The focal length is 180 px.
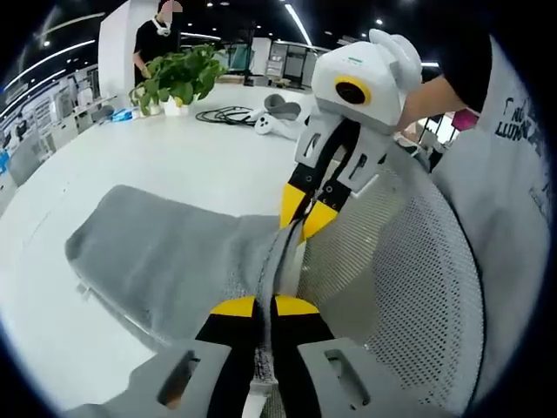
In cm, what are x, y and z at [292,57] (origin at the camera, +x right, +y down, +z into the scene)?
(64.0, -473.5, 413.4)

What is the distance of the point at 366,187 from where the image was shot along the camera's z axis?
5.60 inches

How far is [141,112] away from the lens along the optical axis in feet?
1.868

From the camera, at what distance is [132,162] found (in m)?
0.346

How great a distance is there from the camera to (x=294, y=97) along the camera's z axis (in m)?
1.110

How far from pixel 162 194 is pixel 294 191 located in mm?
248

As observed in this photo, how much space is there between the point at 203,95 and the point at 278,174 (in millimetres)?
545

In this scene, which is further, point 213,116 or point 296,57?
point 296,57

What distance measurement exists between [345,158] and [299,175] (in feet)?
0.151

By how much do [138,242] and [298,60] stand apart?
20.367ft

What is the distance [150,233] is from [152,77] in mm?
646

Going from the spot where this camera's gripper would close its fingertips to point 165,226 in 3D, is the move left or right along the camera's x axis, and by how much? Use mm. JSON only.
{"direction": "left", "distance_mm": 140}

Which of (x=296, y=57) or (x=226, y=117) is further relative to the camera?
(x=296, y=57)

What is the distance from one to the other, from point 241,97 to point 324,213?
3.404 feet

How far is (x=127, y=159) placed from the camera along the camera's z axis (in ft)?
1.158

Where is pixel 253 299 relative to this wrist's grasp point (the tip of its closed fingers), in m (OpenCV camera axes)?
(-0.008, 0.001, -0.024)

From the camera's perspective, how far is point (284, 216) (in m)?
0.168

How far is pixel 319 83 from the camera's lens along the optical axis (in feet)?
0.354

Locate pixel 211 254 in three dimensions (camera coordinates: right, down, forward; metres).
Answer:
(-0.071, 0.050, 0.203)

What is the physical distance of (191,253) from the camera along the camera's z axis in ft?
0.658

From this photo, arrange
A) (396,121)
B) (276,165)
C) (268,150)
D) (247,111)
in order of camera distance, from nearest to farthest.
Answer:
1. (396,121)
2. (276,165)
3. (268,150)
4. (247,111)

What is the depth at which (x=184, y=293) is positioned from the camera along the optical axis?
16.7cm

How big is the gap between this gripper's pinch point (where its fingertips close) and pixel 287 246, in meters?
0.033

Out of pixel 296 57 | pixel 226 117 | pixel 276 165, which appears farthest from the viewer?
pixel 296 57

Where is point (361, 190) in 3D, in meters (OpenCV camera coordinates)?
(0.076, -0.018, 0.143)

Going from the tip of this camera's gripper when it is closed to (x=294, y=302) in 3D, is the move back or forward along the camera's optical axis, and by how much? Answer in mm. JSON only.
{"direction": "back", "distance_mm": 30}

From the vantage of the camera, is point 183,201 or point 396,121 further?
point 183,201
